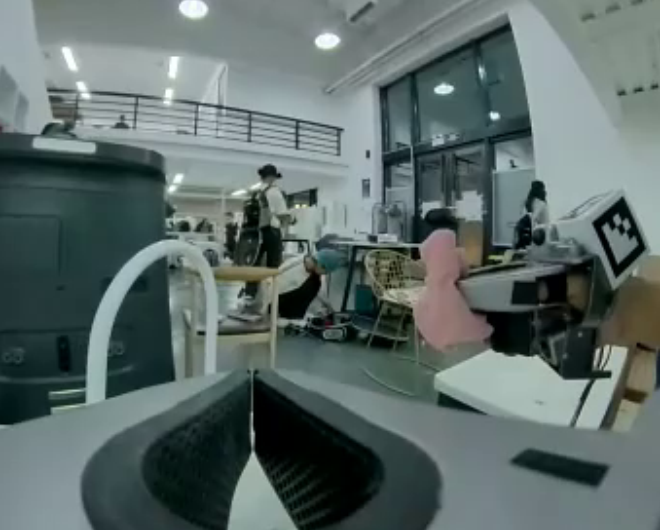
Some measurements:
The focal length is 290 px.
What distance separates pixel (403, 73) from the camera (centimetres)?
594.7 centimetres
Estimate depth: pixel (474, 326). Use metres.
0.247 metres
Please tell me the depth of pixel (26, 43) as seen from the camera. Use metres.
1.266 metres
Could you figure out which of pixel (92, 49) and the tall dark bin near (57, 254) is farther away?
pixel (92, 49)
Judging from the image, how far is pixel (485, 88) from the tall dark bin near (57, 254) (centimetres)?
636.1 centimetres
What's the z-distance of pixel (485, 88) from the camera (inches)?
187.2 inches
